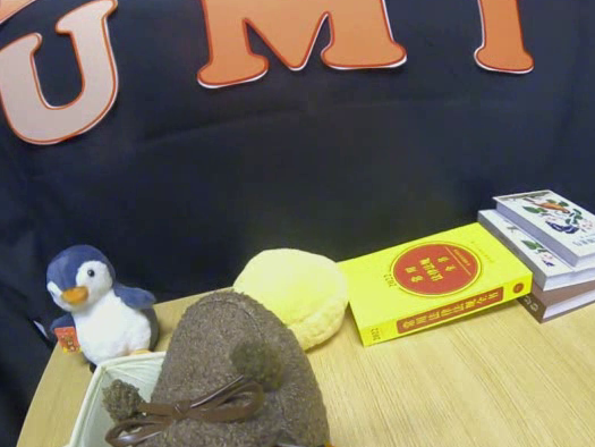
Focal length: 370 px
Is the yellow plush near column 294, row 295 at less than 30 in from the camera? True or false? True
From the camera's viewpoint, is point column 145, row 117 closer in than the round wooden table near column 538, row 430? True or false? False
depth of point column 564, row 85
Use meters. 0.655 m
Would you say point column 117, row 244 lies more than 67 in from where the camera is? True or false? False
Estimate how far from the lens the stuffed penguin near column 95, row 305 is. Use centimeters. 46.8 cm
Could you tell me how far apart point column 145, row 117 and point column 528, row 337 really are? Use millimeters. 743 mm
